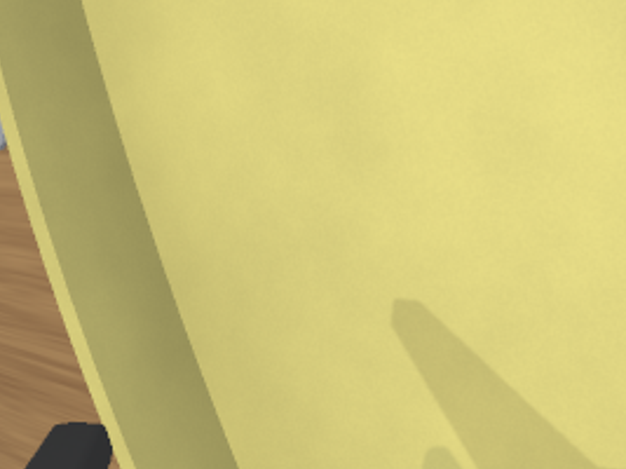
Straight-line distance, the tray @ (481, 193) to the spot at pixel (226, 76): 6.4 cm.
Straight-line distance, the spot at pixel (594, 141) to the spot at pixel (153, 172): 10.6 cm.
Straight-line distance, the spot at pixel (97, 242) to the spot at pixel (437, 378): 8.3 cm.
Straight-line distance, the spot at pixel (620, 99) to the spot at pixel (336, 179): 6.1 cm.
